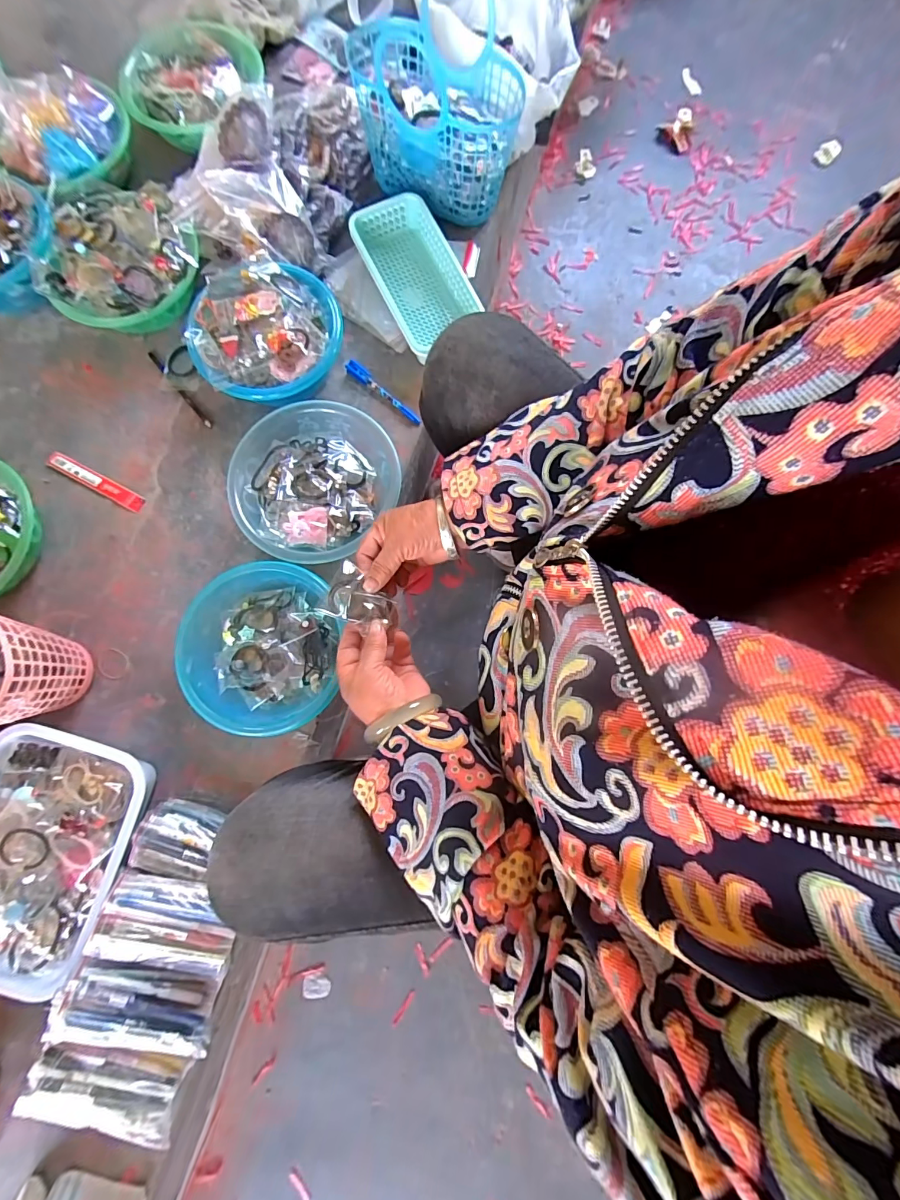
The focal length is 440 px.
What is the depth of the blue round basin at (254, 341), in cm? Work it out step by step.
Edges: (183, 333), (343, 333)
Physical span: about 24.9 cm
Span in pixels = 343 - 183 = 160 px
Depth = focal length * physical span / span in pixels = 440 * 24.9 / 160 = 68.5 cm
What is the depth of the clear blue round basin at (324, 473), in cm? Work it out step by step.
Edges: (226, 481), (402, 481)
Physical span: about 26.4 cm
Span in pixels = 402 - 226 = 176 px
Depth = focal length * physical span / span in pixels = 440 * 26.4 / 176 = 66.0 cm
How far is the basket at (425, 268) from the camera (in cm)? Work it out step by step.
Edges: (354, 212), (429, 352)
Physical span: about 26.2 cm
Span in pixels = sqrt((429 - 354)^2 + (352 - 212)^2) = 159 px
Depth = focal length * physical span / span in pixels = 440 * 26.2 / 159 = 72.5 cm
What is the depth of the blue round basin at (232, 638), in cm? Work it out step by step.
Edges: (259, 560), (258, 738)
Physical span: about 24.7 cm
Span in pixels = sqrt((259 - 258)^2 + (738 - 560)^2) = 178 px
Depth = focal length * physical span / span in pixels = 440 * 24.7 / 178 = 61.1 cm
